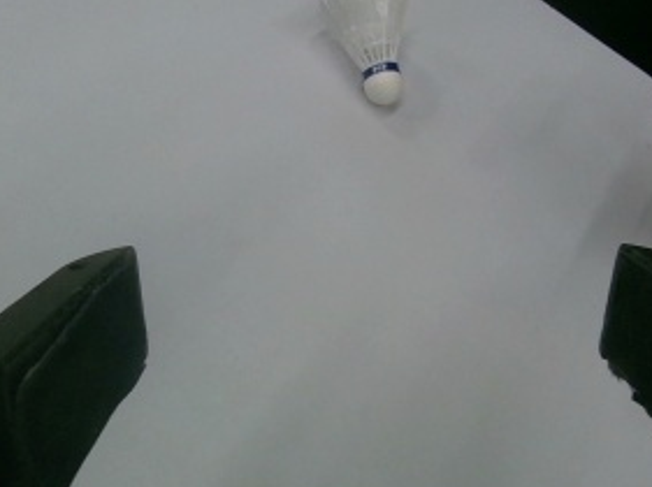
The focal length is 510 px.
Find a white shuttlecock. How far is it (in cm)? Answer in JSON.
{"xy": [365, 1], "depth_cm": 32.1}
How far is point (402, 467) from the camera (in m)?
0.236
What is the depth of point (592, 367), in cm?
28.7
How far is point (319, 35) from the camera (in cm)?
36.1
